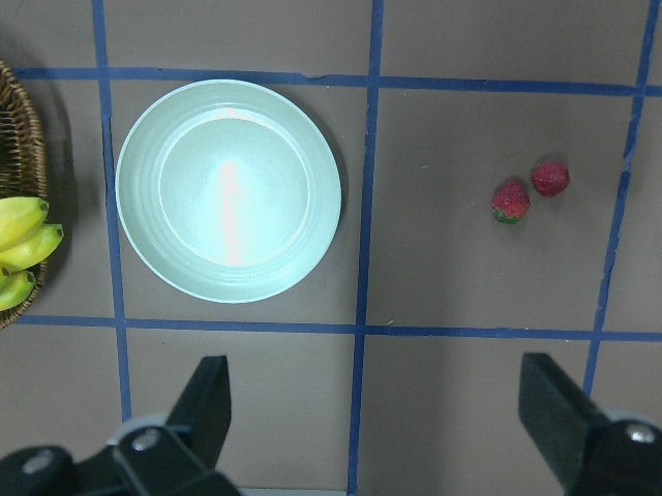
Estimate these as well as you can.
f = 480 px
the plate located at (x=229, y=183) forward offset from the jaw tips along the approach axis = 29.2 cm
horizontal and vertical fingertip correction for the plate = left: 11.8 cm, up: 3.7 cm
